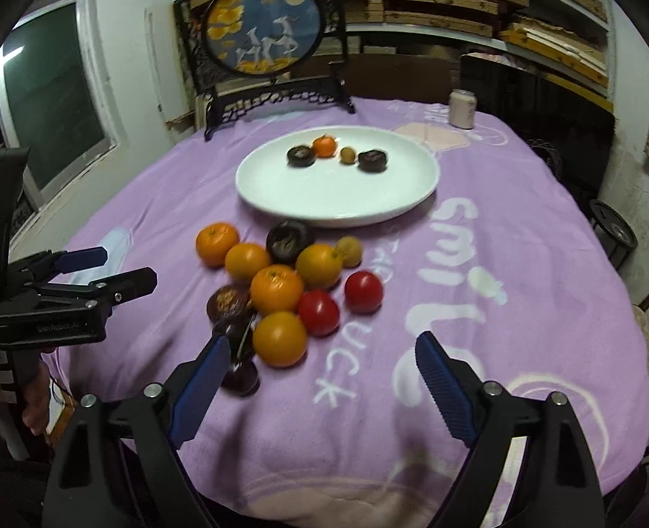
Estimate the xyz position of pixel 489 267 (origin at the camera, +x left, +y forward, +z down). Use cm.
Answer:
(-15.4, 21.0, 0.3)

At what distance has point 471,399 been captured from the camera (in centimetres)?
6.5

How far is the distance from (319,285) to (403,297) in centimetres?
6.8

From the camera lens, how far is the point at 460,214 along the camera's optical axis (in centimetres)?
26.5

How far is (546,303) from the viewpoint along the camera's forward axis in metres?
0.17

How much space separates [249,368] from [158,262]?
0.603 ft

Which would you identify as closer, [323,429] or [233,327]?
[323,429]

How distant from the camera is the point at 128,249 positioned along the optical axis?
27.2 cm

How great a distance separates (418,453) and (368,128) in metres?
0.42

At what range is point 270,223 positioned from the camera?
28.0 cm

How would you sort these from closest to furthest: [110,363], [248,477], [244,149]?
1. [248,477]
2. [110,363]
3. [244,149]

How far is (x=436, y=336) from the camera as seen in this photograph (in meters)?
0.17

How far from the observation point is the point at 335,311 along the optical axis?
0.18 metres

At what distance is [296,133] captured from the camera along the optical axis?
38.6cm

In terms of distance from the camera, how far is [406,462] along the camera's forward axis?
0.11m

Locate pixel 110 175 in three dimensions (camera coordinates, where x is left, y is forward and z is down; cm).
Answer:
(112.3, 97.7, -46.8)

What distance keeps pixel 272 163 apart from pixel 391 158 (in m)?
0.17

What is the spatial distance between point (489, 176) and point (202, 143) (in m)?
0.62

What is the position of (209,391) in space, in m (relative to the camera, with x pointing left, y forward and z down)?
(0.046, 0.088, 0.050)

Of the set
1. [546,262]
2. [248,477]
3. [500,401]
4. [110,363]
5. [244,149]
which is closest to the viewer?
[500,401]

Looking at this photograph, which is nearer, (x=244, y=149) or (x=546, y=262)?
(x=546, y=262)

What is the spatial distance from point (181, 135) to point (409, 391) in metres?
1.77
